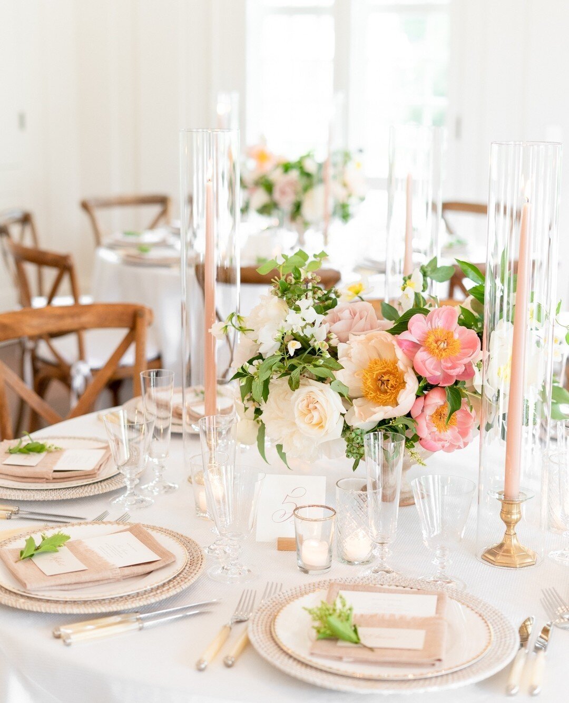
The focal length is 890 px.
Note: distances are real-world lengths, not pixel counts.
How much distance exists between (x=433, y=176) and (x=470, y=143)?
356cm

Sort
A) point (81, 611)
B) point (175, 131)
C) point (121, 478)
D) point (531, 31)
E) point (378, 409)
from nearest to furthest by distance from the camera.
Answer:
point (81, 611) → point (378, 409) → point (121, 478) → point (531, 31) → point (175, 131)

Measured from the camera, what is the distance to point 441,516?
1.11m

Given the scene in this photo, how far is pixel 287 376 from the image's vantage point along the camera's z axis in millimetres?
1277

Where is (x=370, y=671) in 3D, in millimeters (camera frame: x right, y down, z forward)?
(88, 328, 917)

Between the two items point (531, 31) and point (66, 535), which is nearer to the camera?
point (66, 535)

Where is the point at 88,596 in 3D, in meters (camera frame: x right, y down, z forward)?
(-0.23, 0.29, 1.07)

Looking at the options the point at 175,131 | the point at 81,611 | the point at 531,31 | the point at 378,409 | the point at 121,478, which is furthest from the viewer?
the point at 175,131

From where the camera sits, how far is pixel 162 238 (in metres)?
3.97

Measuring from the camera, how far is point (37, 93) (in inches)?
229

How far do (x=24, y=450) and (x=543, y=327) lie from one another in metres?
0.91

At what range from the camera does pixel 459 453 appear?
1664mm

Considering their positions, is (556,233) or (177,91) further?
(177,91)

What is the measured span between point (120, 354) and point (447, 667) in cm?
144

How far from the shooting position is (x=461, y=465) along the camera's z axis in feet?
5.26

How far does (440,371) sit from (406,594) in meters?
0.33

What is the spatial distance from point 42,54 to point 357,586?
5.49 meters

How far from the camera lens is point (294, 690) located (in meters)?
0.92

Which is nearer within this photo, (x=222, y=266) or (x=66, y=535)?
(x=66, y=535)

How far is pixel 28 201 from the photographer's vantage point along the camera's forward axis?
5871mm

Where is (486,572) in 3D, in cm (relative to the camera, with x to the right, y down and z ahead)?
(27, 29, 119)

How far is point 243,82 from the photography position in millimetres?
5547

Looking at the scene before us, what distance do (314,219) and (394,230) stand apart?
6.09 feet
